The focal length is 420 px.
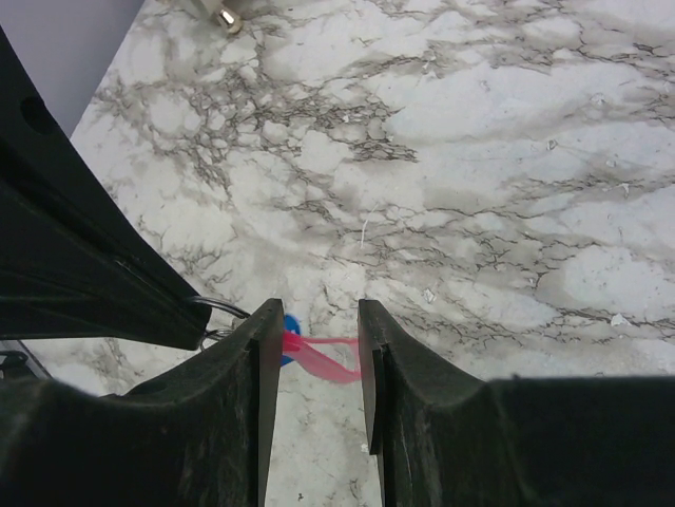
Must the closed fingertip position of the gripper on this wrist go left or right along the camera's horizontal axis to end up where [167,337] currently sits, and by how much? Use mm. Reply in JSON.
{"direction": "left", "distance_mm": 50}

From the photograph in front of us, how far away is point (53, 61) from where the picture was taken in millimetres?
611

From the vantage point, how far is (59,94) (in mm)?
630

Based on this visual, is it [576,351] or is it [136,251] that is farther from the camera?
[576,351]

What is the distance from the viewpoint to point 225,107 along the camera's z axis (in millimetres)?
484

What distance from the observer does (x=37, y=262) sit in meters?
0.10

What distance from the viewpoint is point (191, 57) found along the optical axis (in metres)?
0.54

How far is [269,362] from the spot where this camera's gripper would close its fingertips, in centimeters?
4.0

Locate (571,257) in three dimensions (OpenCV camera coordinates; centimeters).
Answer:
(15.8, 0.1, 28.1)

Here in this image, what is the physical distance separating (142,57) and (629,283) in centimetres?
65.3

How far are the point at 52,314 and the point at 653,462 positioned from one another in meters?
0.15

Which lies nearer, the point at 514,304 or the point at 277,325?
the point at 277,325

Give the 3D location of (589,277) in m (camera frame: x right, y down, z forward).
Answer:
(0.166, 0.014, 0.273)

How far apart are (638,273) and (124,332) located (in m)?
0.29

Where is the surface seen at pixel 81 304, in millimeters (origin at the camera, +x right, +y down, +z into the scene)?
(-78, 15, 124)

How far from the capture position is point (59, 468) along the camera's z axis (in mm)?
33

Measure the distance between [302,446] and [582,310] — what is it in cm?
23.0

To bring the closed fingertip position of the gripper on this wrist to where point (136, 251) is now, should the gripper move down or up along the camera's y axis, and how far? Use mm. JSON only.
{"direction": "up", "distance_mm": 19}

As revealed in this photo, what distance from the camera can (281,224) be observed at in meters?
0.40

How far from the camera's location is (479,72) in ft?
1.15

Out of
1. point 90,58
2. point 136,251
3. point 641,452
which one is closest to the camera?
point 641,452

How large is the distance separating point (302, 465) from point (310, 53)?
402mm

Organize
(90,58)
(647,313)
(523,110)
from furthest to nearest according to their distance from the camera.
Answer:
1. (90,58)
2. (523,110)
3. (647,313)

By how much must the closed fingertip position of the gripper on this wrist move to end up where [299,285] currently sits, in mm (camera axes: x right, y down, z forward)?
(-29, 9, 222)

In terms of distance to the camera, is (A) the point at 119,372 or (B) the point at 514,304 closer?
(B) the point at 514,304

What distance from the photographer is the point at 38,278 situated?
0.11 m

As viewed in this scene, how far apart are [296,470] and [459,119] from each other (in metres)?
0.31
